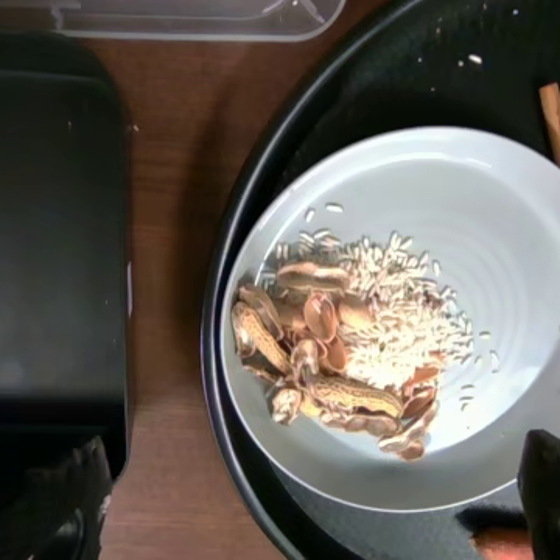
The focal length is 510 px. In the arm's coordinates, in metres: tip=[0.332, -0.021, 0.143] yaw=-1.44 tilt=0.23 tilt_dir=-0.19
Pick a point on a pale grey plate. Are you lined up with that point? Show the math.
Pale grey plate: at (512, 234)
Going straight down, the gripper lands at: (294, 283)
Offset right in the picture: about 0.105 m
Offset up in the picture: about 0.021 m
Picture right, in the arm's axes = (cos(yaw), sin(yaw)) = (cos(-1.44), sin(-1.44)) = (0.130, -0.991)
Picture up, in the arm's axes = (-sin(yaw), cos(yaw)) = (0.991, 0.130)
Move = offset right * picture right + offset up * picture up = 0.105 * (0.130, -0.991) + 0.021 * (0.991, 0.130) = (0.034, -0.101) m
Goal = tip + move = (0.332, -0.021) + (0.034, -0.101) = (0.366, -0.122) m
Distance to move = sqrt(0.034^2 + (-0.101)^2) = 0.107 m
Lined up (within 0.02 m)? 0.107 >= 0.02, so no
